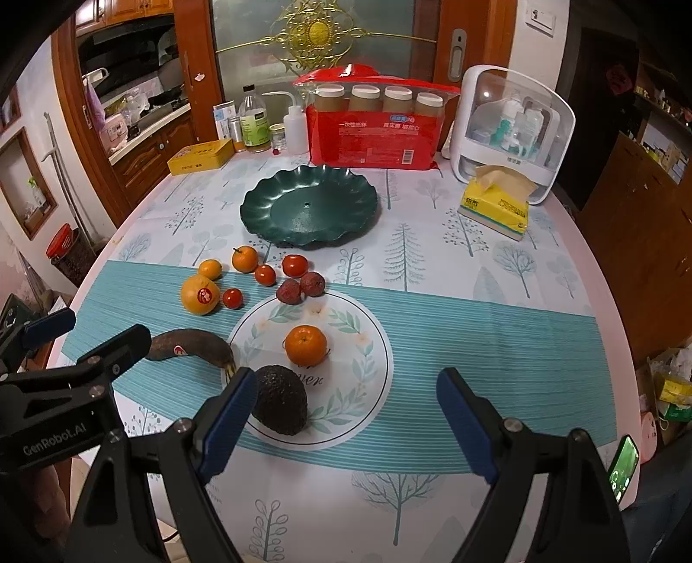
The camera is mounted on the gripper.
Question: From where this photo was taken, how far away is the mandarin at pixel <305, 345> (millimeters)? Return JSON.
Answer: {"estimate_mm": 269}

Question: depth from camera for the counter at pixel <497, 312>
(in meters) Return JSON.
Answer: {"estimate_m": 0.331}

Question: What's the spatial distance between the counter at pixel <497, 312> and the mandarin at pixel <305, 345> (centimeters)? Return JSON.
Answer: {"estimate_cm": 26.5}

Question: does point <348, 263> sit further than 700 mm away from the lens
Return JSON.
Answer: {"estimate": false}

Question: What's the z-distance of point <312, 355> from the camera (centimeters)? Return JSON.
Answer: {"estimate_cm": 27.0}

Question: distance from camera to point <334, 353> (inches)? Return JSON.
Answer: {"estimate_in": 11.8}

